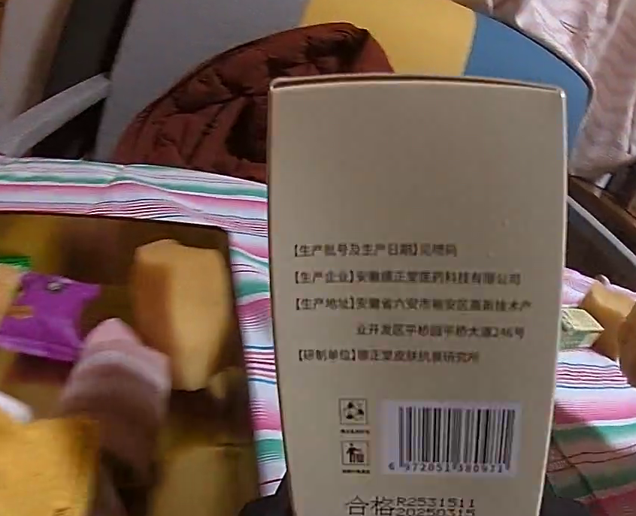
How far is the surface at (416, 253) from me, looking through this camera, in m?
0.075
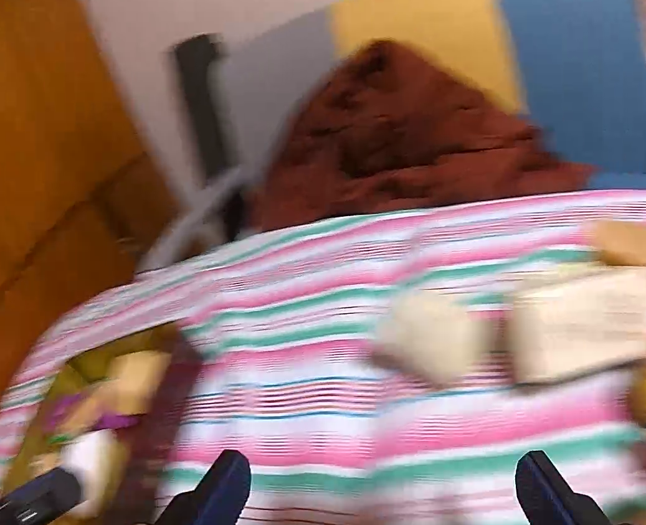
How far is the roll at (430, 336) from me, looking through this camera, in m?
0.223
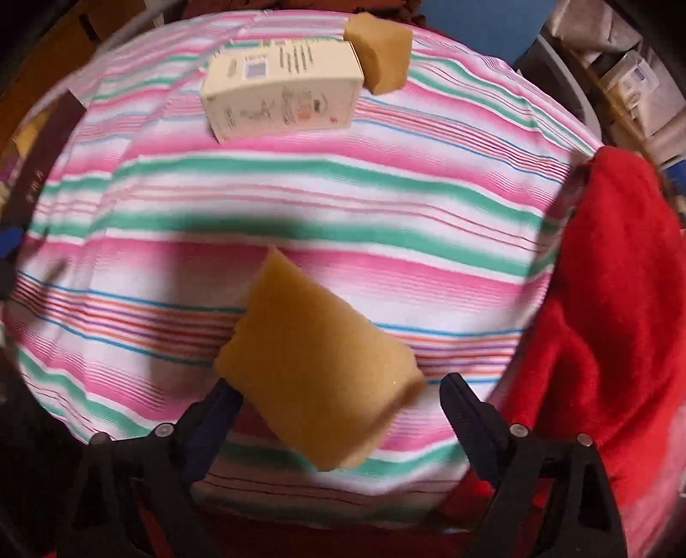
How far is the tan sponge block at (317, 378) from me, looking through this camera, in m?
0.094
